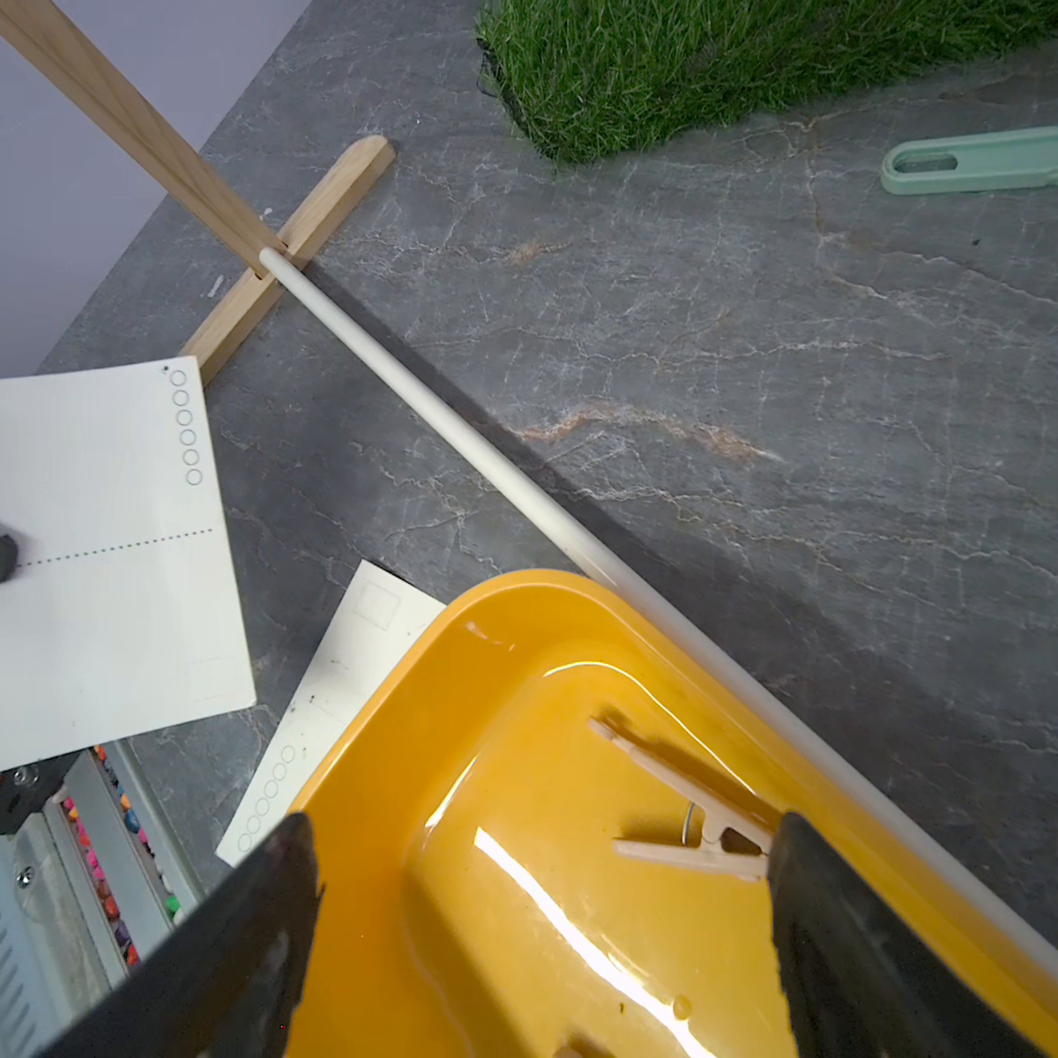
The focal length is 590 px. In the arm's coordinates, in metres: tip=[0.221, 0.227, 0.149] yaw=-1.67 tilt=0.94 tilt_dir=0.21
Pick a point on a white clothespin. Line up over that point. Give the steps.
White clothespin: at (722, 817)
Where the gripper would land: (685, 822)
Error right in the image ≈ 0.013 m
Error up in the image ≈ 0.001 m
Image right, in the arm's axes = (cos(yaw), sin(yaw)) = (cos(-1.67), sin(-1.67)) = (-0.099, -0.995)
Image up, in the arm's axes = (-sin(yaw), cos(yaw)) = (0.995, -0.099)
Move = error right × image right + error up × image up = 0.013 × (-0.099, -0.995) + 0.001 × (0.995, -0.099) = (0.000, -0.013) m
Target = tip + move = (0.221, 0.227) + (0.000, -0.013) = (0.221, 0.214) m
Length of the move = √(0.000² + (-0.013)²) = 0.013 m
Lined up already (within 0.02 m)? 0.013 < 0.02, so yes
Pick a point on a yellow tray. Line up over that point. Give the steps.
Yellow tray: at (505, 942)
Where the gripper would land: (685, 822)
Error right in the image ≈ -0.070 m
Error up in the image ≈ -0.038 m
Image right, in the arm's axes = (cos(yaw), sin(yaw)) = (cos(-1.67), sin(-1.67)) = (-0.099, -0.995)
Image up, in the arm's axes = (-sin(yaw), cos(yaw)) = (0.995, -0.099)
Move = error right × image right + error up × image up = -0.070 × (-0.099, -0.995) + (-0.038) × (0.995, -0.099) = (-0.031, 0.073) m
Target = tip + move = (0.221, 0.227) + (-0.031, 0.073) = (0.190, 0.300) m
Length of the move = √((-0.031)² + 0.073²) = 0.079 m
Lined up already (within 0.02 m)? 0.079 ≥ 0.02, so no
